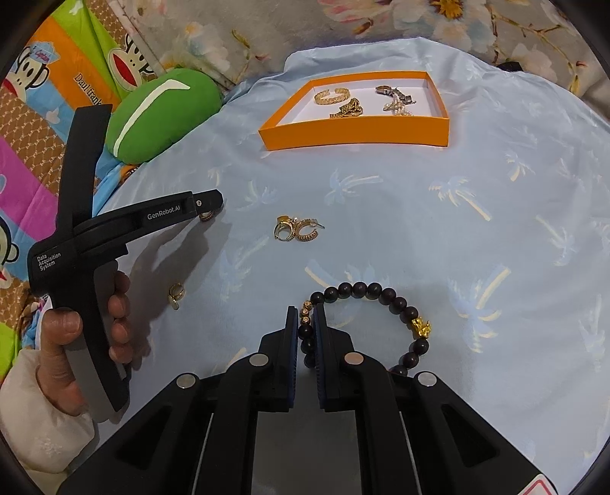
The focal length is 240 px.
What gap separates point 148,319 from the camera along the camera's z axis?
164 mm

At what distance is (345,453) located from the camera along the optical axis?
8.0cm

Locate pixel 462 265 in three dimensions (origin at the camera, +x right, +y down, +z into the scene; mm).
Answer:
(92, 5, 117)

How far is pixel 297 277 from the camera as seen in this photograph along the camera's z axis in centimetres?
14.7

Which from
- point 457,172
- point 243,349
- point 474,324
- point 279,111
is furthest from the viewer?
point 279,111

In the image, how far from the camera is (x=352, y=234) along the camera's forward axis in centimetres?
15.4

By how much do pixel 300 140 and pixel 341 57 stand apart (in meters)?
0.302

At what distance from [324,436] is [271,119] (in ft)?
1.025

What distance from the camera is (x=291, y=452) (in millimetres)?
86

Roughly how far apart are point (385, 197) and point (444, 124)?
101 millimetres

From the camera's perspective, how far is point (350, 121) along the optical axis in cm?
19.9

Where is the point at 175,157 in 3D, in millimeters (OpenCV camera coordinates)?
(-259, -196, 387)

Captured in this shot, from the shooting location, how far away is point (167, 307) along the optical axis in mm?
165

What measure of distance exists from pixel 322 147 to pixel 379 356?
0.691 feet

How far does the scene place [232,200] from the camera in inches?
8.70

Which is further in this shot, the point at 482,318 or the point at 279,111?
the point at 279,111

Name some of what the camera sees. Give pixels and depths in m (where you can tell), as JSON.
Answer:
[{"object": "dark bead bracelet", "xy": [381, 291]}, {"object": "single gold earring", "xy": [176, 293], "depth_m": 0.170}, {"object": "green cushion", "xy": [164, 114], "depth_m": 0.439}, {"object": "orange tray", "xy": [355, 131], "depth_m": 0.208}]

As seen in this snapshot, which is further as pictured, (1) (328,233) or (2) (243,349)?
(1) (328,233)
